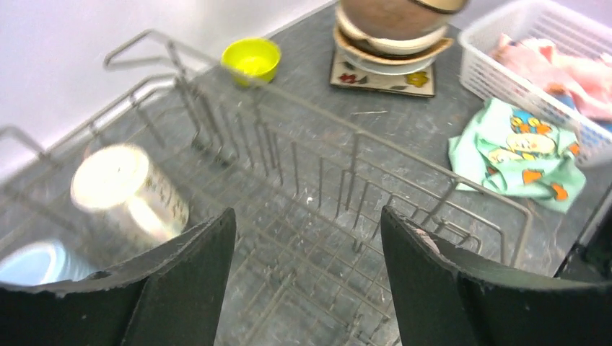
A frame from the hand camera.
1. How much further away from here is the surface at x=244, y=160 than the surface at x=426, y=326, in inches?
17.8 inches
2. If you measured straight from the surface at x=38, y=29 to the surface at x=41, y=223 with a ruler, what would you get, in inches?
11.4 inches
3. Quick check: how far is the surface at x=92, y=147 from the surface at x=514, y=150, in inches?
28.6 inches
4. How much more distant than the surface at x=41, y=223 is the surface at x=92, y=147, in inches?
3.1 inches
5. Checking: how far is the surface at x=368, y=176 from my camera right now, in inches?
20.8 inches
